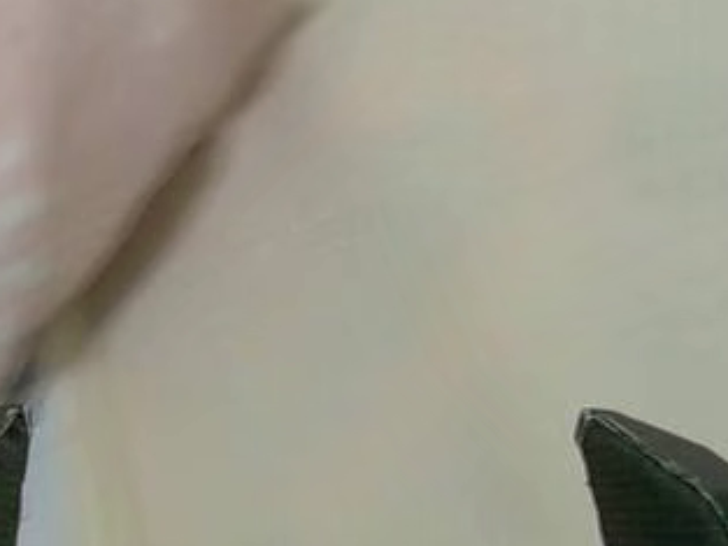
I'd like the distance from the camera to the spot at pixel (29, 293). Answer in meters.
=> ~0.19 m
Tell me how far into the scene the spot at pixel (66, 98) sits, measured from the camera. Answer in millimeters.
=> ~193 mm
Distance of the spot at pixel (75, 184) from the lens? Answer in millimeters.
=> ~199 mm
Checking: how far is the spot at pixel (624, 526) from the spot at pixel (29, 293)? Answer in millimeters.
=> ~130 mm
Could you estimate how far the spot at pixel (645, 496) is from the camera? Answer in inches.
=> ~4 in
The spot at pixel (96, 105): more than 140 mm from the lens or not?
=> yes
